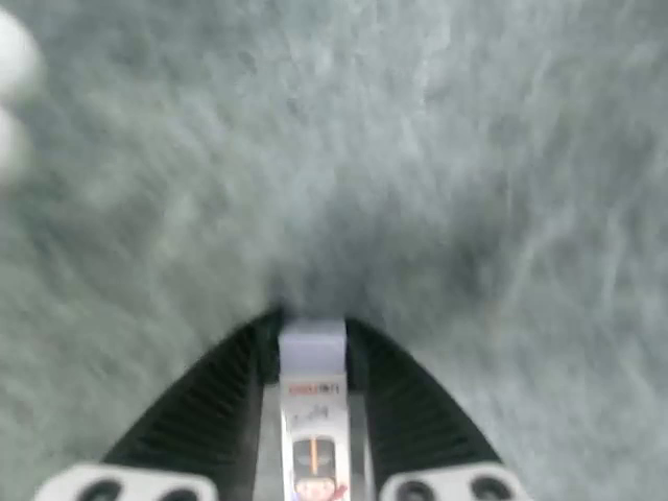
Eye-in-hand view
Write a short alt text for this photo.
Black gripper fingers hold a small lavender-and-white block above a blurry grey-green surface.
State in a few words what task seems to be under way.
Gripping and moving a small eraser-like item.
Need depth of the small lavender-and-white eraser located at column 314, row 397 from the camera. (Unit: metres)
0.112 meters.
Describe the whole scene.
A gripper with black, ridged fingers holds a small block with a pale lavender end and a white printed sleeve over a mottled grey-green surface. The surface looks blurred, and part of some rounded white shapes shows at the upper left edge.
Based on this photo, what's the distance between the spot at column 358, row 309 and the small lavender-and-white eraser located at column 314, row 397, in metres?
0.023 meters.
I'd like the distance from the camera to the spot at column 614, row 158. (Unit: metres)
0.102 meters.
